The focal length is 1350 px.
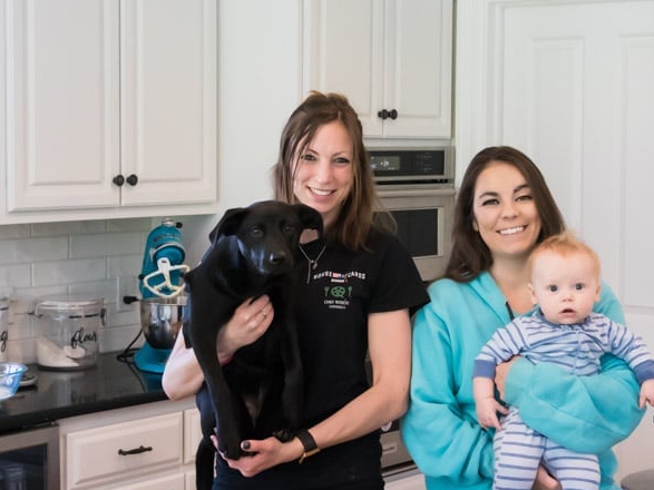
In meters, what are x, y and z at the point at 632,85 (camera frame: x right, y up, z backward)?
(0.98, 0.52, -4.31)

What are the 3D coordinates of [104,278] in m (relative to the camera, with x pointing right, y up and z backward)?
(-0.71, -0.11, -4.36)

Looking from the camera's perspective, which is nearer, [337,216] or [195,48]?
[337,216]

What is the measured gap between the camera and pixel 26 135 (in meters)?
3.75

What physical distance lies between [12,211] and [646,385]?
200 centimetres

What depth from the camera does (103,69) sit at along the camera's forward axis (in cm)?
394

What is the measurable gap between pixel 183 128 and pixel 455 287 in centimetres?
188

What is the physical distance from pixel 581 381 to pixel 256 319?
0.56 m

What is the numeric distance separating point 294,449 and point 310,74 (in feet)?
6.53

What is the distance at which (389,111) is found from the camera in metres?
4.38

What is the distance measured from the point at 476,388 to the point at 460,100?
94.5 inches

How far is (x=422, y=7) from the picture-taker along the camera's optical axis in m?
4.49

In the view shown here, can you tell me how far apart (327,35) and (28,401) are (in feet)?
4.74

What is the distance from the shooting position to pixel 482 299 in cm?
247

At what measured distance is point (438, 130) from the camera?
4588 mm

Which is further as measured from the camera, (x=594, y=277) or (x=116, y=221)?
(x=116, y=221)

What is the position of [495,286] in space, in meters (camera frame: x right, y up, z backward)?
(0.31, -0.08, -2.47)

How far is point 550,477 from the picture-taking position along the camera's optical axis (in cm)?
231

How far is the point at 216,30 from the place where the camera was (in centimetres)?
426

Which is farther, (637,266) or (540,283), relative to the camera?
(637,266)

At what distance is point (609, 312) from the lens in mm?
2470
